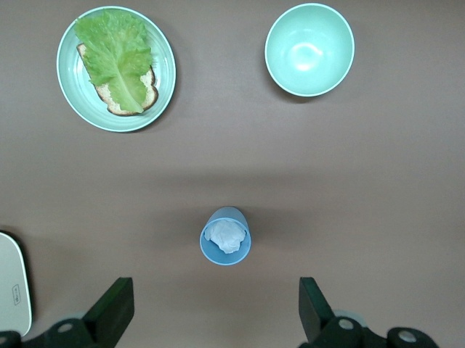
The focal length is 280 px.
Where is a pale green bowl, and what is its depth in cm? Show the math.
Pixel: (309, 50)
Edge pixels: (264, 50), (354, 50)
Size in pixels = 354 - 264 = 90 px
True size ≈ 13.6 cm
Depth = focal length × true size / size in pixels = 280 × 13.6 / 90 = 42.3 cm
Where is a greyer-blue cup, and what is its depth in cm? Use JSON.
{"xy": [226, 258], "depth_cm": 47.0}
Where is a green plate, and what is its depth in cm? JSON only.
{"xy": [73, 101], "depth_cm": 47.7}
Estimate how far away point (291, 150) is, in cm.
50.5
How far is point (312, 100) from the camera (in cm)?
48.8
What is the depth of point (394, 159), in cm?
50.3
